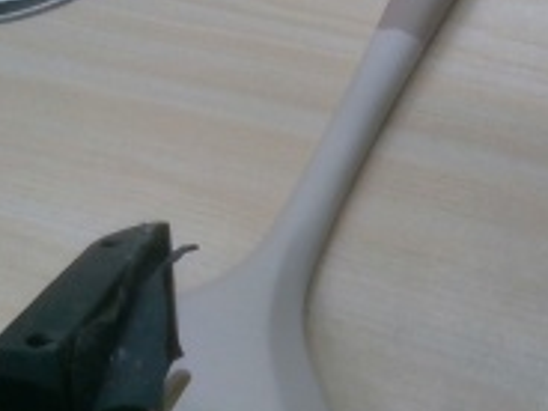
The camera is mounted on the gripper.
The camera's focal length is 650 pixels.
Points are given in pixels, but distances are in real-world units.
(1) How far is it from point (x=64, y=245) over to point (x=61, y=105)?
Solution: Approximately 2.2 inches
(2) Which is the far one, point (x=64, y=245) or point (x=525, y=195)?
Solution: Point (x=64, y=245)
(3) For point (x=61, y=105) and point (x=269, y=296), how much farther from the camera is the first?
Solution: Approximately 2.6 inches
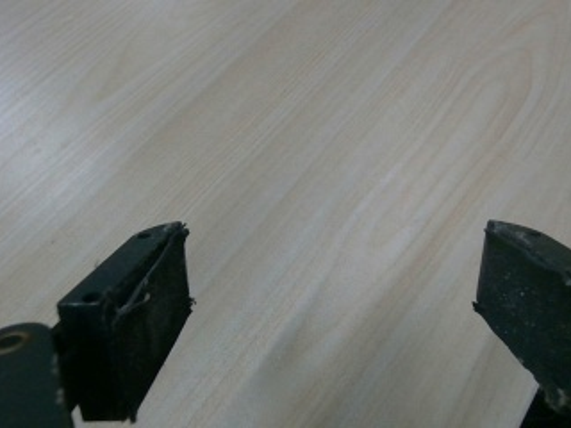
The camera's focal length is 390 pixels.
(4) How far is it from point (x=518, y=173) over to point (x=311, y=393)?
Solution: Approximately 4.3 inches
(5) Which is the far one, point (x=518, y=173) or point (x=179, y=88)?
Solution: Point (x=179, y=88)
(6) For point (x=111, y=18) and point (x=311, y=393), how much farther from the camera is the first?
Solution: Approximately 5.4 inches
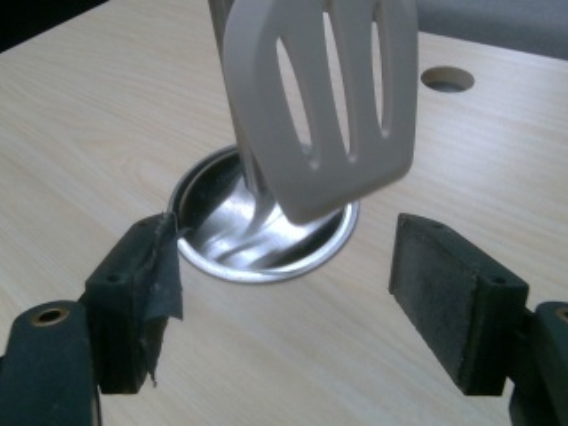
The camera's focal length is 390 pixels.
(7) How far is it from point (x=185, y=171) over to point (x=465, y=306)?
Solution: Approximately 11.2 inches
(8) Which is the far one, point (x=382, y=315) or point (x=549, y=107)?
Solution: Point (x=549, y=107)
